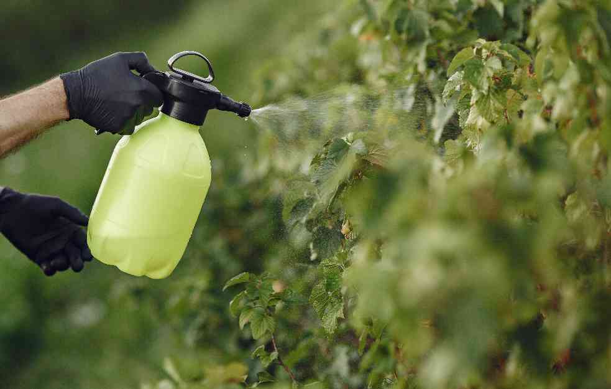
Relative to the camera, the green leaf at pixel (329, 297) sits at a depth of 1.2 m.
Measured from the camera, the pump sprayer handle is 1.3 m away.
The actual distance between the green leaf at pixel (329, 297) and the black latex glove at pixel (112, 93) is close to 0.4 m.
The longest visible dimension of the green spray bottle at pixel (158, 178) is 0.3 m.
